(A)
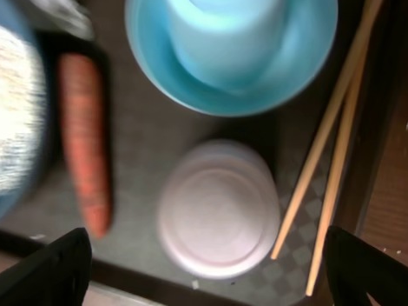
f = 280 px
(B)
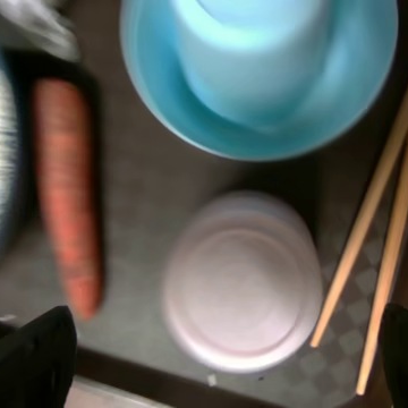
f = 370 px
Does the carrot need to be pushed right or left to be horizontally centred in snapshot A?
right
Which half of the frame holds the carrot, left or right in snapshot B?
left
